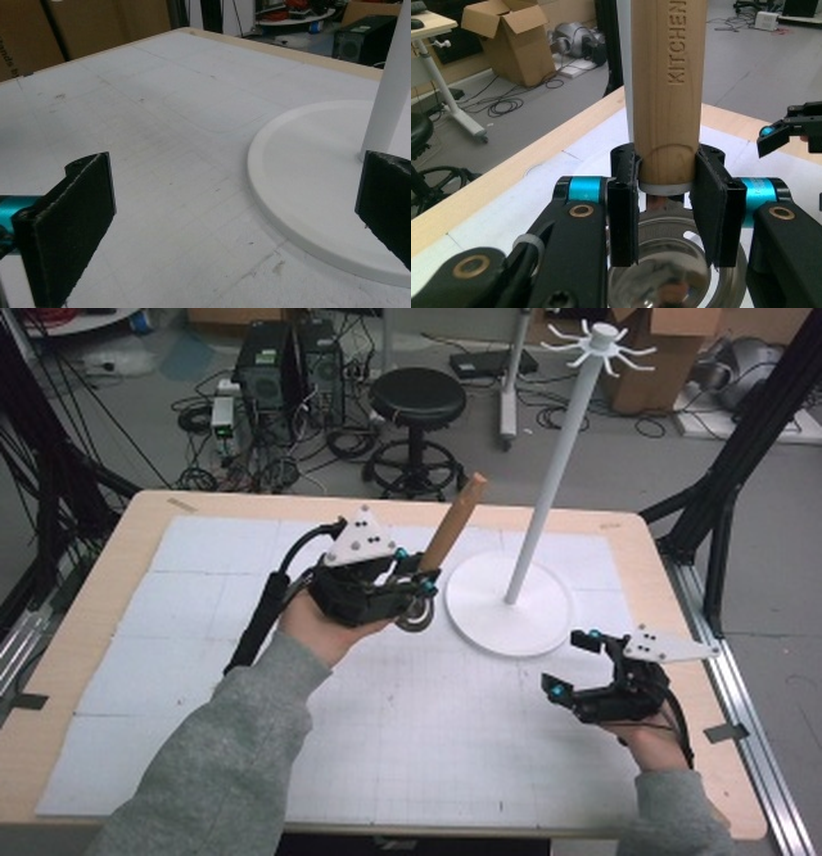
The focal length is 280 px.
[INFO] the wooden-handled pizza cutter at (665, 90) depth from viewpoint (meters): 0.08
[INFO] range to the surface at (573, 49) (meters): 2.34
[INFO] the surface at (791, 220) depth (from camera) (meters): 0.06
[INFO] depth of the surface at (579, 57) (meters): 2.40
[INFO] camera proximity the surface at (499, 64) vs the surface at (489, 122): surface at (489, 122)
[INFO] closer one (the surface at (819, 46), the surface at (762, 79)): surface at (762, 79)
